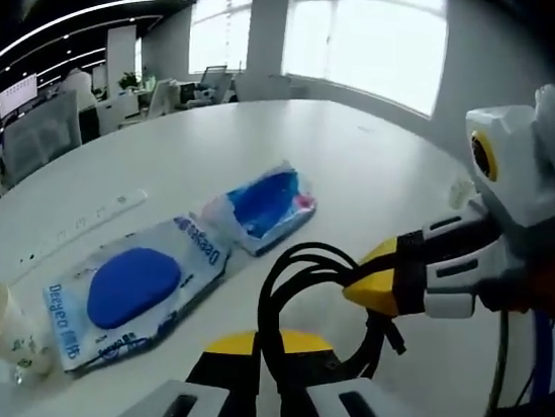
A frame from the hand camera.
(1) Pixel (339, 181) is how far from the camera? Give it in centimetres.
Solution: About 35.3 centimeters
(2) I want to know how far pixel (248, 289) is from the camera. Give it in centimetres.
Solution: About 19.2 centimeters
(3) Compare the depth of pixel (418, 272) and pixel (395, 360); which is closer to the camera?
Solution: Pixel (418, 272)
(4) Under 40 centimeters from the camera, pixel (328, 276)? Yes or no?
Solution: Yes
